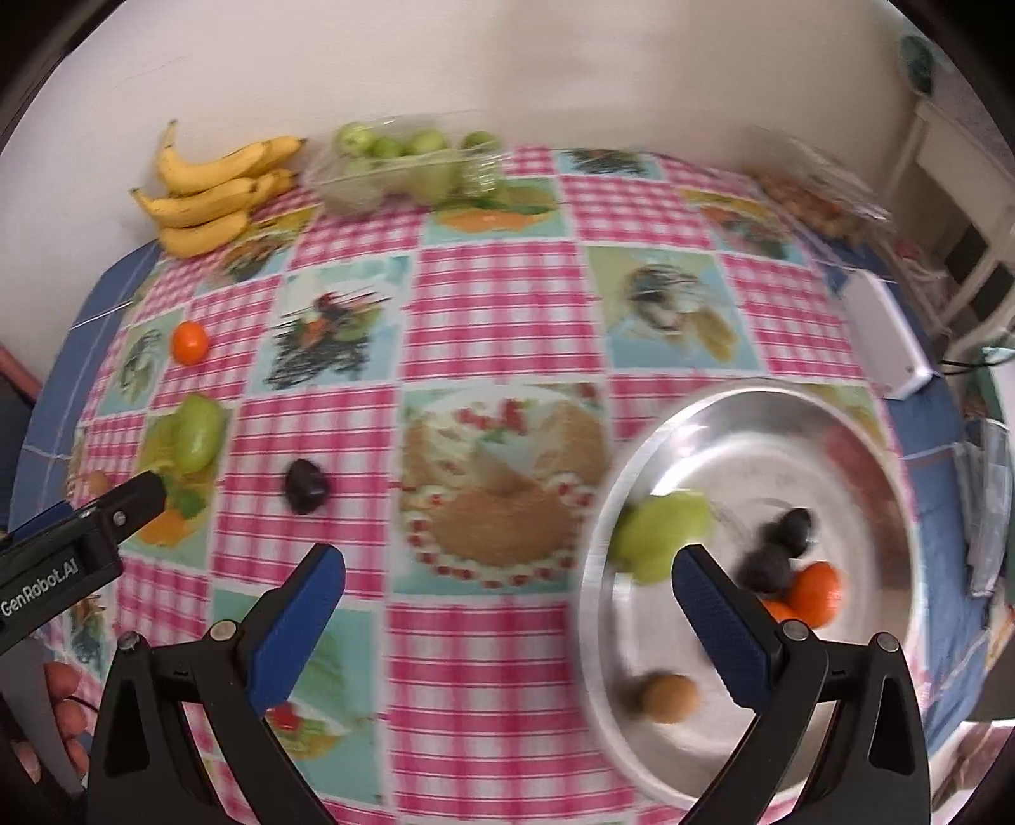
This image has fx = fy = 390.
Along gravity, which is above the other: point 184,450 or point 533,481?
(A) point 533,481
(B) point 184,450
B
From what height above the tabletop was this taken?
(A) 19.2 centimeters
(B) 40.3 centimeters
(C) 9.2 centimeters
A
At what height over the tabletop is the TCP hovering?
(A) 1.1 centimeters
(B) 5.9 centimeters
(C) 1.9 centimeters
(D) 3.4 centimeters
B
